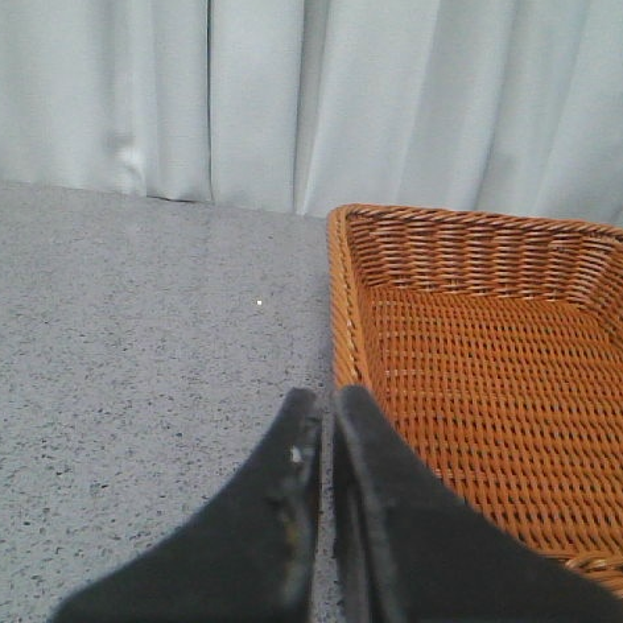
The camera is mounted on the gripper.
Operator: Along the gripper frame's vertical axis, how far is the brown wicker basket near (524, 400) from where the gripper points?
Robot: 128 millimeters down
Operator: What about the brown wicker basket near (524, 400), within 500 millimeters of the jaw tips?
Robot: yes
